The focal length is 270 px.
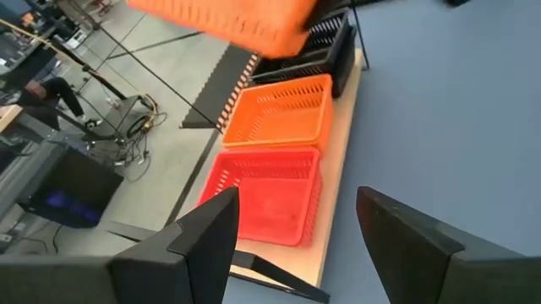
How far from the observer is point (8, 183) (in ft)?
6.765

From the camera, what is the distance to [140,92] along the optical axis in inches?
131.53

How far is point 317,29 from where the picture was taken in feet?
1.551

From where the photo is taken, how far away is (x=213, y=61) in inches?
117.36

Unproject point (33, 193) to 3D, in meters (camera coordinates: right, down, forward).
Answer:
(-1.694, 0.278, 1.914)

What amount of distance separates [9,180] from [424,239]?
9.481ft

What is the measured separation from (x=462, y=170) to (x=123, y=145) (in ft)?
10.146

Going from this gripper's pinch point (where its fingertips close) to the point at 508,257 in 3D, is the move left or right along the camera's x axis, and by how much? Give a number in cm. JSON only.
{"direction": "right", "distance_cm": 3.9}

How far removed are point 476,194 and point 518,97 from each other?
0.153 metres

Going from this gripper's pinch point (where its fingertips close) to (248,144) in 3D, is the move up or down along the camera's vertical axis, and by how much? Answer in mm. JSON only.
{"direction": "up", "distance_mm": 32}

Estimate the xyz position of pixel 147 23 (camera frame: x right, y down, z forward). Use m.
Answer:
(-2.314, -2.432, 5.015)

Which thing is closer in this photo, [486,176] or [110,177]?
[486,176]

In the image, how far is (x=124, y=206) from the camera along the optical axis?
2.252 m

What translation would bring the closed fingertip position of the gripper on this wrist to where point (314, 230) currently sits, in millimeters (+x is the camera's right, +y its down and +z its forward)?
(41, 74, 221)

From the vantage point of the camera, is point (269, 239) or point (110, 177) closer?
point (269, 239)

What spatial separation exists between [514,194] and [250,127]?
13.67 inches

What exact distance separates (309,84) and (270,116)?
90 mm

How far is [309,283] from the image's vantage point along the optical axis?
0.982ft

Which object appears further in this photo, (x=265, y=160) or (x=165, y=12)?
(x=265, y=160)

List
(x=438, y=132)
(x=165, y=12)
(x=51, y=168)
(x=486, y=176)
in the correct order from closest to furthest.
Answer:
1. (x=165, y=12)
2. (x=486, y=176)
3. (x=438, y=132)
4. (x=51, y=168)

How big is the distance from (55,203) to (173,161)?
898 millimetres

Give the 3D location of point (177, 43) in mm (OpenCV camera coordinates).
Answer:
(-1320, -1551, 3795)

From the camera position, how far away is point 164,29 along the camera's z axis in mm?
4442

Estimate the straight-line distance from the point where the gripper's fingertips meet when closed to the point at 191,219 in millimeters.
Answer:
46

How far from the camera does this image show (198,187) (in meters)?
1.962

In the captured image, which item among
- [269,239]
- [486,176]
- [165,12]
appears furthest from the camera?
[486,176]

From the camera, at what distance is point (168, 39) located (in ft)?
13.349
